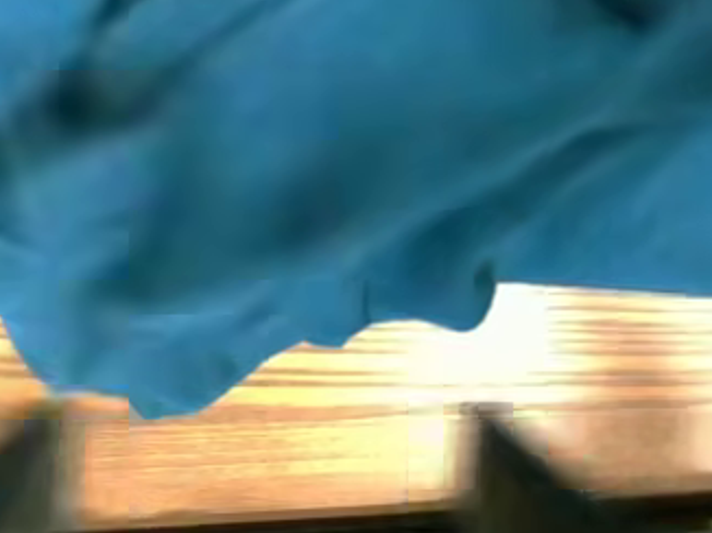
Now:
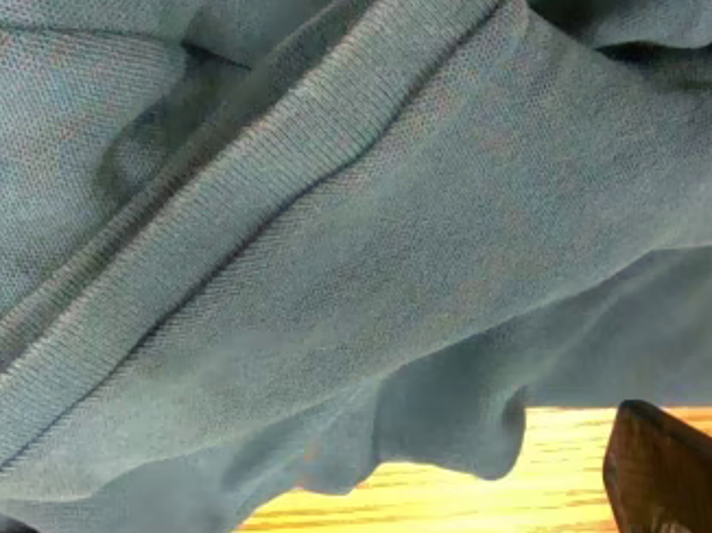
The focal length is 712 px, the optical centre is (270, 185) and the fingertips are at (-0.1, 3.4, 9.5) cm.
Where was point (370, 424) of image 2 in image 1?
[361, 284]
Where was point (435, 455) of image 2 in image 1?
[423, 308]
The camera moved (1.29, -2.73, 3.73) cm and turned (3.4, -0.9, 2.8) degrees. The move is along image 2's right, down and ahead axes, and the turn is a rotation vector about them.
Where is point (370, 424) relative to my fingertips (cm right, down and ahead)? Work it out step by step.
Same point in image 1: (361, 284)
Lens distortion: small
Corrected for the turn = (361, 284) rotated by (-3.4, 0.9, -2.8) degrees = (379, 323)
Parallax in y = 323 − 424 = -101 px
Pixels from centre = 323 − 185 = 138 px
Depth = (focal length × move down − pixels from centre × move ahead) / parallax = (712 × (-2.73) − 138 × 3.73) / (-101) = (-1943.76 − 514.74) / (-101) = -2458.5 / (-101) = 24.3 cm
Right of the camera = (x − centre x) × depth / focal length = (370 − 270) × 24.3 / 712 = 3.4 cm
Down from the camera = (y − centre y) × depth / focal length = (424 − 185) × 24.3 / 712 = 8.2 cm
From the fingertips = (right, down, depth) − fingertips = (3.4, 8.2, 24.3) − (-0.1, 3.4, 9.5) = (3.5, 4.8, 14.8) cm
Between the fingers? no
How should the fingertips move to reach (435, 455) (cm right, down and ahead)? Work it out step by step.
Same point in image 1: (423, 308)
Lens distortion: small
Corrected for the turn = (423, 308) rotated by (-3.4, 0.9, -2.8) degrees = (444, 344)
Parallax in y = 344 − 455 = -111 px
Pixels from centre = 344 − 185 = 159 px
Depth = (focal length × move down − pixels from centre × move ahead) / parallax = (712 × (-2.73) − 159 × 3.73) / (-111) = (-1943.76 − 593.07) / (-111) = -2536.83 / (-111) = 22.9 cm
Right of the camera = (x − centre x) × depth / focal length = (435 − 270) × 22.9 / 712 = 5.3 cm
Down from the camera = (y − centre y) × depth / focal length = (455 − 185) × 22.9 / 712 = 8.7 cm
From the fingertips = (right, down, depth) − fingertips = (5.3, 8.7, 22.9) − (-0.1, 3.4, 9.5) = (5.4, 5.3, 13.4) cm
Between the fingers? no
